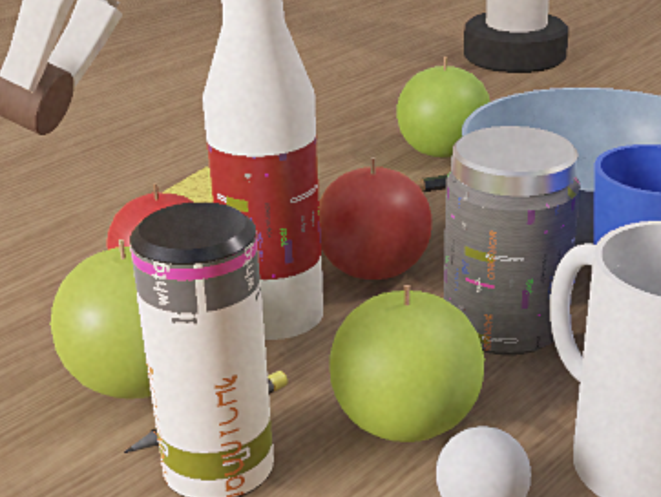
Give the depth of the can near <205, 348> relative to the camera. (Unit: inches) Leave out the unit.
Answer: 17.8
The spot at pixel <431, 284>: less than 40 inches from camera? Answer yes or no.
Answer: Yes
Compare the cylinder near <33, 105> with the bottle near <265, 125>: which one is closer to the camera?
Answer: bottle
